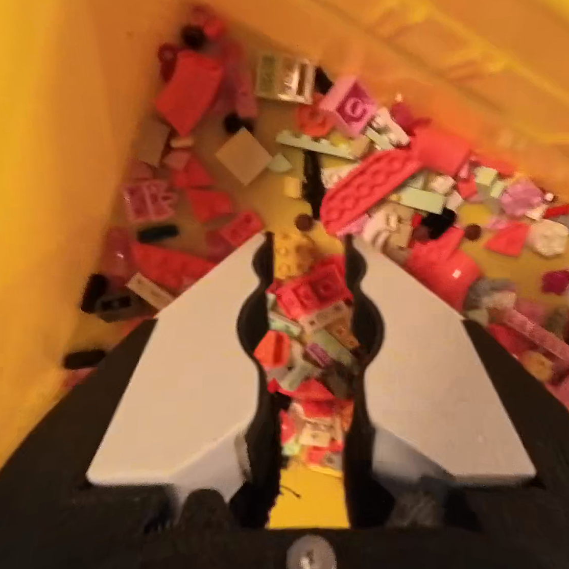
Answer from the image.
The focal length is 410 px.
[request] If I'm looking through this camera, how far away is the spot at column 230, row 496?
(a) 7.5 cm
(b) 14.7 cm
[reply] (a) 7.5 cm
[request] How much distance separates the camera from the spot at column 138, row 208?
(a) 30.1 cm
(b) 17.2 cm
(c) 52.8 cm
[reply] (b) 17.2 cm
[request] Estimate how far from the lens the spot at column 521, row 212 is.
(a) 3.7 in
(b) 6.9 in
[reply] (b) 6.9 in
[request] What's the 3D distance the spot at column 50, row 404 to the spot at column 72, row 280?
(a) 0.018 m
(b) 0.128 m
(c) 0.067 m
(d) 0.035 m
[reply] (c) 0.067 m
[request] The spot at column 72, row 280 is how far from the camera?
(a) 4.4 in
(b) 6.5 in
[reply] (b) 6.5 in
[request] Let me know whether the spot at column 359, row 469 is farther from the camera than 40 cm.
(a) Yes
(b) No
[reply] (b) No
